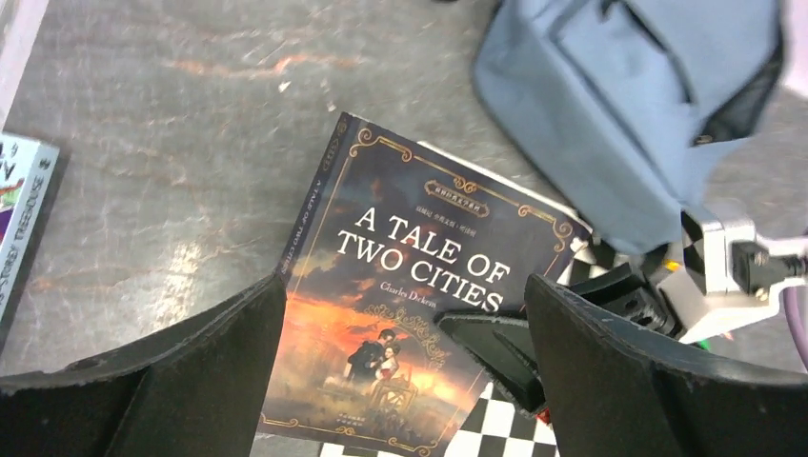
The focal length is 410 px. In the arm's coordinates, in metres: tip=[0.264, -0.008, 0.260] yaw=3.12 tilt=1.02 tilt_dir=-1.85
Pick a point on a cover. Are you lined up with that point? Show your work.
Cover: at (422, 240)
Spot straight below the gripper: (342, 275)
Error right in the picture ≈ 0.045 m
Error up in the picture ≈ 0.020 m
Picture right, in the arm's axes = (cos(yaw), sin(yaw)) = (cos(3.12), sin(3.12)) = (-1.000, 0.022)
Picture up, in the arm's axes = (-sin(yaw), cos(yaw)) = (-0.022, -1.000)
Move = error right * picture right + error up * picture up = 0.045 * (-1.000, 0.022) + 0.020 * (-0.022, -1.000) = (-0.045, -0.019) m
Goal = tip + move = (0.264, -0.008) + (-0.045, -0.019) = (0.219, -0.027) m
Distance to move = sqrt((-0.045)^2 + (-0.019)^2) = 0.049 m
Lined up (within 0.02 m)? 0.049 >= 0.02, so no
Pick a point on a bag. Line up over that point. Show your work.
Bag: at (624, 85)
Spot straight below the gripper: (342, 275)
Error right in the picture ≈ 0.306 m
Error up in the picture ≈ 0.191 m
Picture right, in the arm's axes = (cos(yaw), sin(yaw)) = (cos(3.12), sin(3.12)) = (-1.000, 0.022)
Picture up, in the arm's axes = (-sin(yaw), cos(yaw)) = (-0.022, -1.000)
Move = error right * picture right + error up * picture up = 0.306 * (-1.000, 0.022) + 0.191 * (-0.022, -1.000) = (-0.310, -0.184) m
Goal = tip + move = (0.264, -0.008) + (-0.310, -0.184) = (-0.046, -0.192) m
Distance to move = sqrt((-0.310)^2 + (-0.184)^2) = 0.360 m
Already lined up (within 0.02 m)? 0.360 >= 0.02, so no
